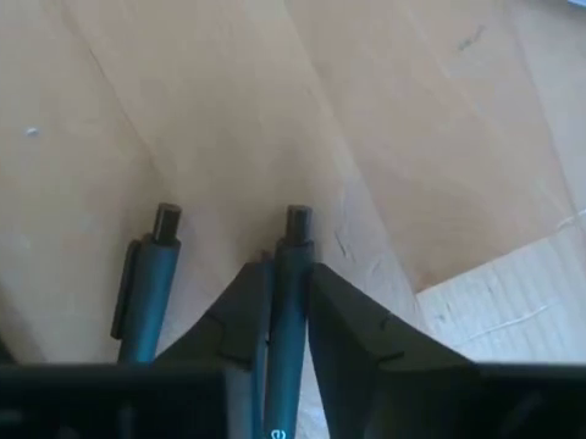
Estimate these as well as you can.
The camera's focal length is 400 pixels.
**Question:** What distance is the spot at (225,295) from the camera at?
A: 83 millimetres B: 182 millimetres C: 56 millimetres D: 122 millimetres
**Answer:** A

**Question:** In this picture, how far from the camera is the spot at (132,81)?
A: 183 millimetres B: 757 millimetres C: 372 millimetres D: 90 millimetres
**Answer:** D

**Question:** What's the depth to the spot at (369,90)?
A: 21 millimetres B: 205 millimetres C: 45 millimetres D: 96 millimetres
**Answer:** D

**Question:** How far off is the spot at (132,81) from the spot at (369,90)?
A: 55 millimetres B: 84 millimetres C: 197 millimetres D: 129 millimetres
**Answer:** A

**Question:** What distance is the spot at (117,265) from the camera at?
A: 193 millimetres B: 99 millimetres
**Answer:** B

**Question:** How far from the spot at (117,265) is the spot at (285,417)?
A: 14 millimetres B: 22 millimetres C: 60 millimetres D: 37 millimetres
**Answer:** C

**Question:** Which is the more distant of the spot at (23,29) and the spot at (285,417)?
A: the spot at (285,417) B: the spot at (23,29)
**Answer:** A

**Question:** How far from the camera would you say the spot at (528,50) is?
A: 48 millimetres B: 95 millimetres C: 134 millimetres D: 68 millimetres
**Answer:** B

